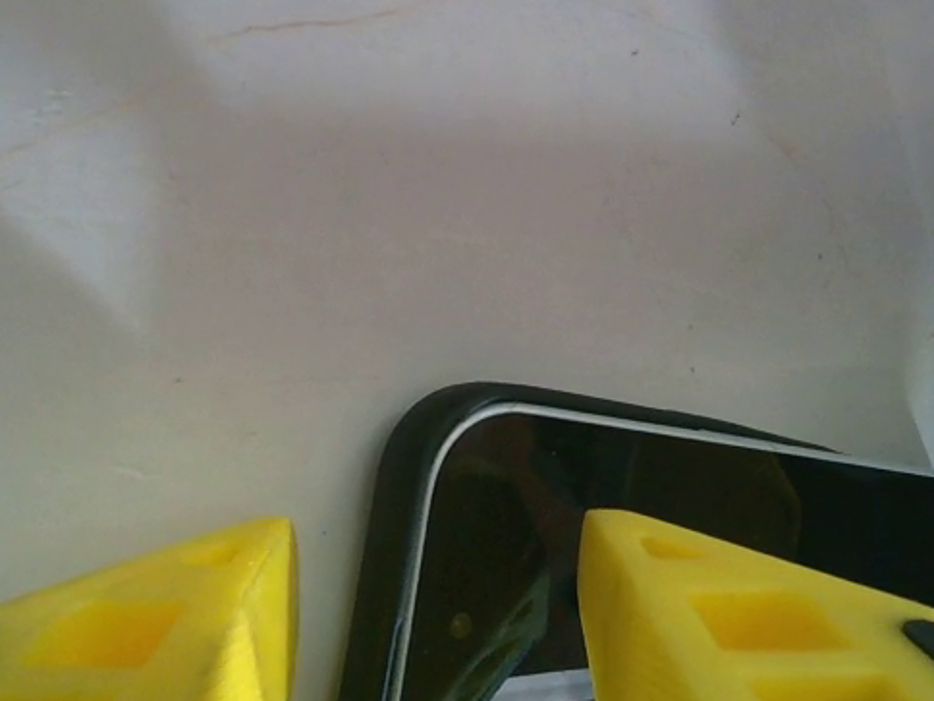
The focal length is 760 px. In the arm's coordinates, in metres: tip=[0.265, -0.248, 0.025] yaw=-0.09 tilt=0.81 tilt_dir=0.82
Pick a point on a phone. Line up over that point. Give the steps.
Phone: at (467, 640)
Going straight down, the gripper lands at: (417, 542)
Offset right in the picture ≈ 0.009 m
Offset up in the picture ≈ -0.014 m
Picture right, in the arm's axes = (cos(yaw), sin(yaw)) = (cos(-0.09), sin(-0.09)) = (0.996, -0.090)
Picture up, in the arm's axes = (-sin(yaw), cos(yaw)) = (0.090, 0.996)
Move = offset right × picture right + offset up × picture up = 0.009 × (0.996, -0.090) + (-0.014) × (0.090, 0.996) = (0.008, -0.015) m
Target = tip + move = (0.265, -0.248) + (0.008, -0.015) = (0.273, -0.263) m
Distance to move = √(0.008² + (-0.015)²) = 0.017 m
Lined up before the move (within 0.02 m)? 0.017 < 0.02, so yes
